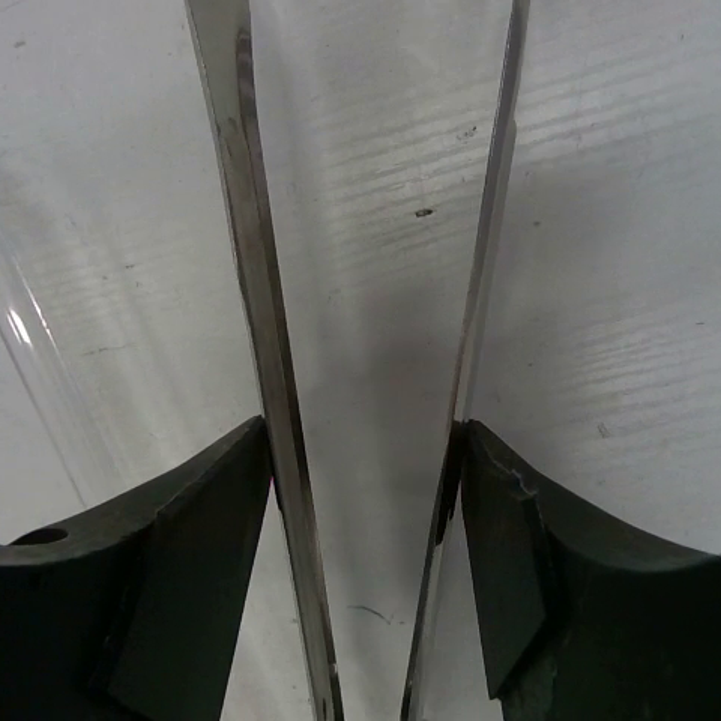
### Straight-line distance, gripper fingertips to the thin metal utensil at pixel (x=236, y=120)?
8.8 centimetres

